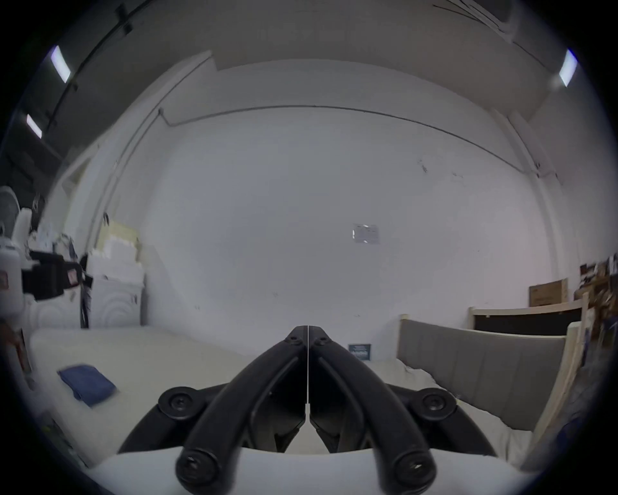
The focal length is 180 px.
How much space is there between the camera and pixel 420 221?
1454 millimetres

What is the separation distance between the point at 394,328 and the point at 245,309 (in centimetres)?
114.0

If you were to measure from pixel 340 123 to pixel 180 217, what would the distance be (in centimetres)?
199.5

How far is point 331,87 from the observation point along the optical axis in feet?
5.395

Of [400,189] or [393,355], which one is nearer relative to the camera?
[393,355]

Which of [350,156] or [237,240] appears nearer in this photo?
[237,240]

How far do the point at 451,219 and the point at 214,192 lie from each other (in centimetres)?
233.2

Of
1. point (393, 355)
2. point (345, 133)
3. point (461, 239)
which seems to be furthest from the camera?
point (345, 133)

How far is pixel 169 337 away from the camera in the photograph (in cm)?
95.8

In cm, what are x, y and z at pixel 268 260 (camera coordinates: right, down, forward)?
(-30.6, 9.4, 135.4)

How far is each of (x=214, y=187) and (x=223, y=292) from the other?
0.987 meters

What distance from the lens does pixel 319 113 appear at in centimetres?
186.3

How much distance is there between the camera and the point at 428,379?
58.9 cm

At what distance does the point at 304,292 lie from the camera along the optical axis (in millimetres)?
1292

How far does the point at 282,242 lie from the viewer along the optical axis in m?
1.391

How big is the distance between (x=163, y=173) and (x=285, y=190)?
160.7 centimetres

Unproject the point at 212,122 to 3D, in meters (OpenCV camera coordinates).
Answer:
(-1.302, -1.689, 1.861)

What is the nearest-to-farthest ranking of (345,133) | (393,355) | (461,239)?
(393,355) → (461,239) → (345,133)

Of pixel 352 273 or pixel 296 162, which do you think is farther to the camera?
pixel 296 162

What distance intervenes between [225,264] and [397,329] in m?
1.405

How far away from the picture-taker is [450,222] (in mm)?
1460

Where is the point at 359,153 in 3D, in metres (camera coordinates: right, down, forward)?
(0.504, -0.952, 1.651)

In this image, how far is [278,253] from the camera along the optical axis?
1.368 meters
